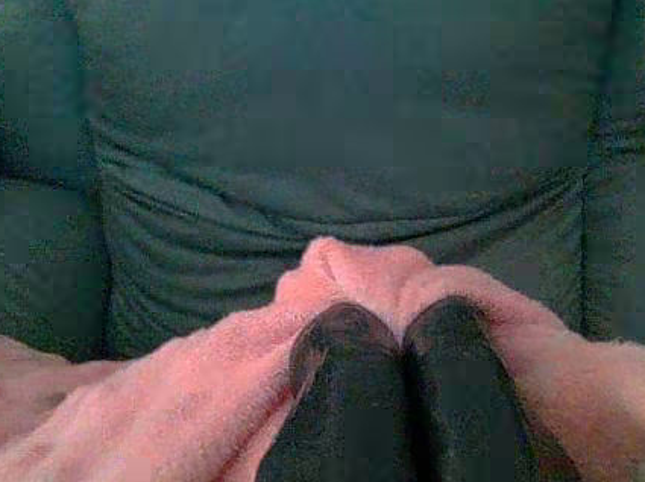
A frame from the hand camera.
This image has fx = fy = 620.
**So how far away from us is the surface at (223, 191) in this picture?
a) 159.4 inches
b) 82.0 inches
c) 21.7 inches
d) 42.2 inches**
c) 21.7 inches

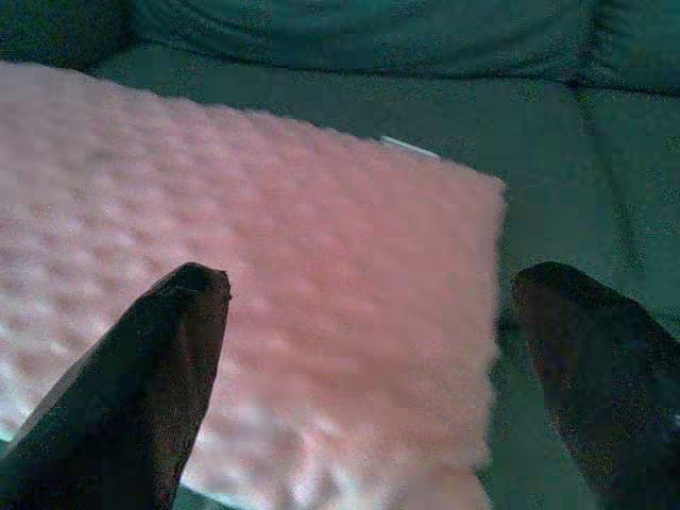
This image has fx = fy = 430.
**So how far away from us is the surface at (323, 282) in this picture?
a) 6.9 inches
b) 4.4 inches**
a) 6.9 inches

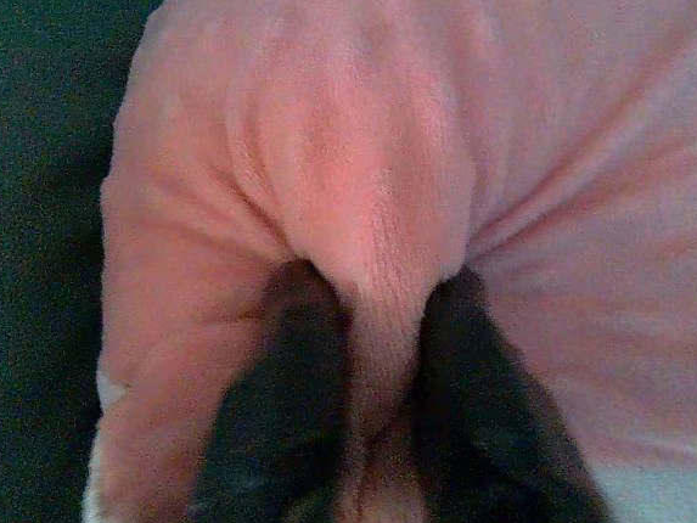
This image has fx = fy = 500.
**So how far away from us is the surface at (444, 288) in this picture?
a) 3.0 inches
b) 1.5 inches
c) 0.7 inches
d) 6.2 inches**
a) 3.0 inches

